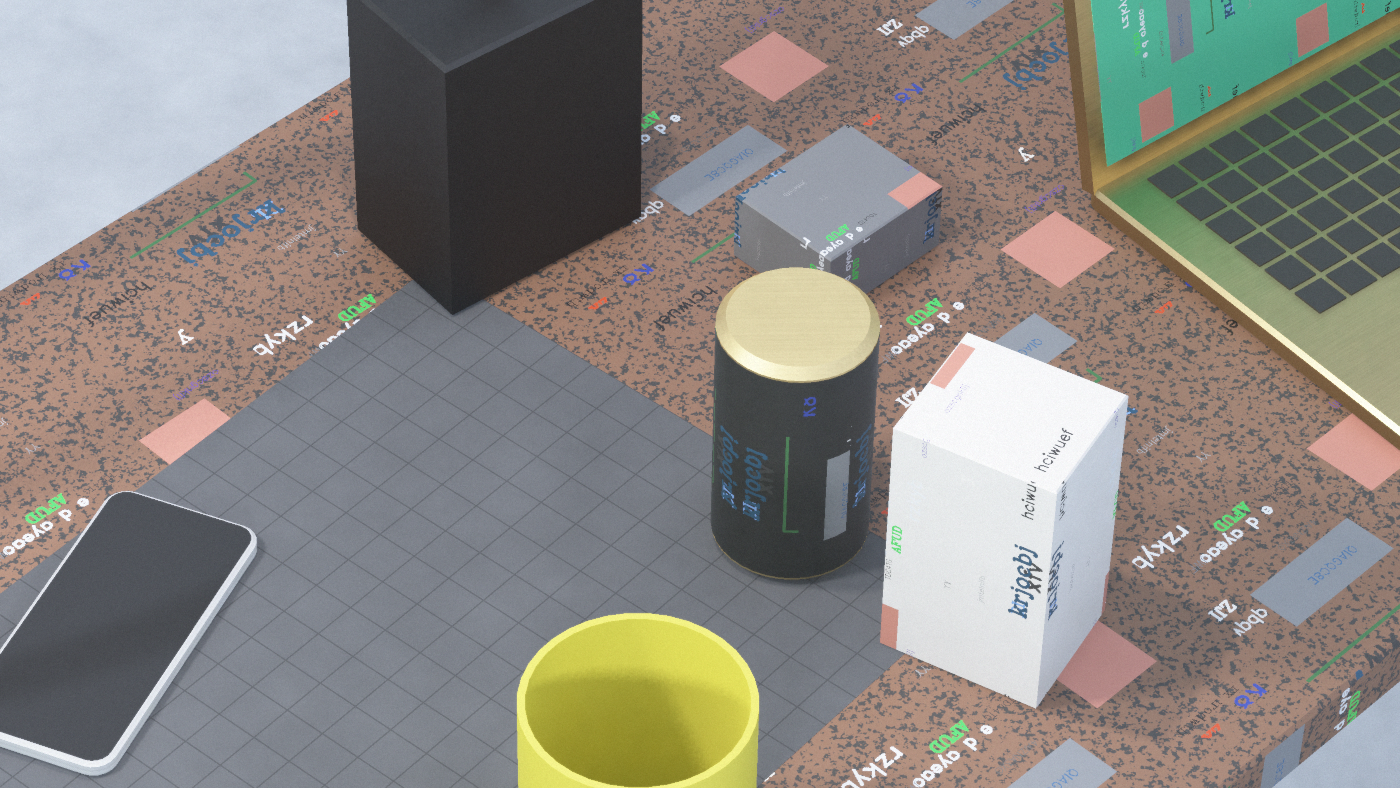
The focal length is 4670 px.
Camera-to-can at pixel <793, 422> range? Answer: 1.86 m
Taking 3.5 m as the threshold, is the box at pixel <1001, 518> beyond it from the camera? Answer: no
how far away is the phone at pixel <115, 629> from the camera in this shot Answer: 1.89 m
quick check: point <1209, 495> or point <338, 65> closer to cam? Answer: point <1209, 495>
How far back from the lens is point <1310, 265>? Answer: 2.06 m
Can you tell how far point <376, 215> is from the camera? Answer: 2.06 m
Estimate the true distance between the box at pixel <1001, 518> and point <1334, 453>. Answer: 0.23 m
